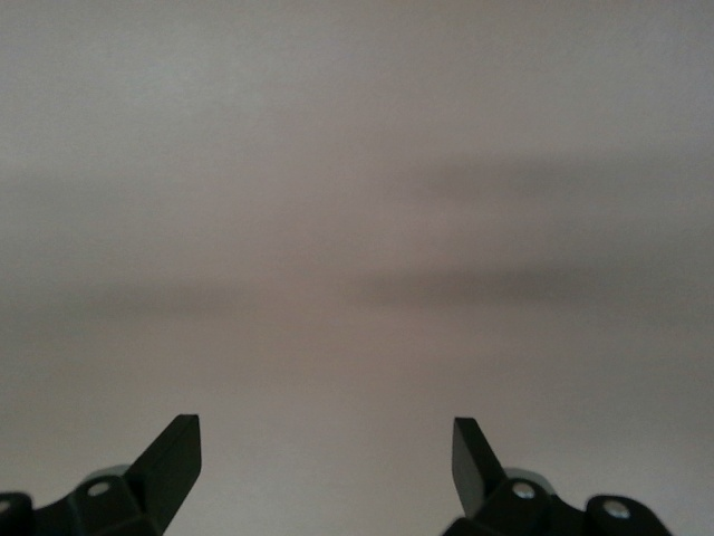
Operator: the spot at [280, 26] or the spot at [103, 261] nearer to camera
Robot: The spot at [280, 26].
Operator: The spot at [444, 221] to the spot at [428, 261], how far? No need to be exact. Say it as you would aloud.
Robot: Four centimetres.
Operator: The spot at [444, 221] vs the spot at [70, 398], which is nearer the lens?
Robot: The spot at [444, 221].
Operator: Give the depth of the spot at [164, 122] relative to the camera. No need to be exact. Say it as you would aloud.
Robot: Thirty-five centimetres.
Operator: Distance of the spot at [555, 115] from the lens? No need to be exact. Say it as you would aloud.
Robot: Thirty-four centimetres.
